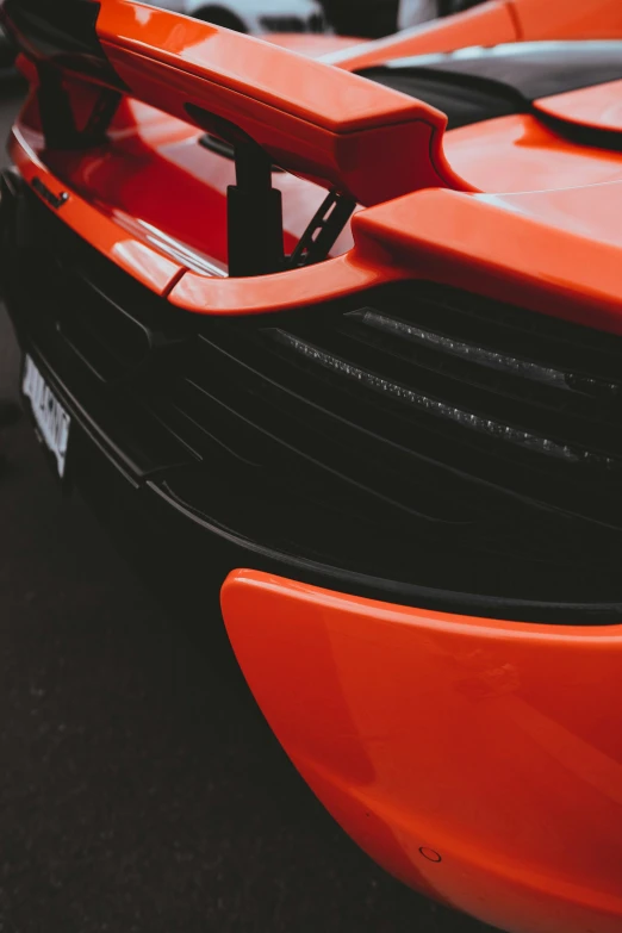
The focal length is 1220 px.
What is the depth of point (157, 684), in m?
2.60
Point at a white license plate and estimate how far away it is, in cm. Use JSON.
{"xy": [47, 414], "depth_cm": 240.8}
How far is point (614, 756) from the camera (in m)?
1.58
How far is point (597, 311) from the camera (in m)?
1.53
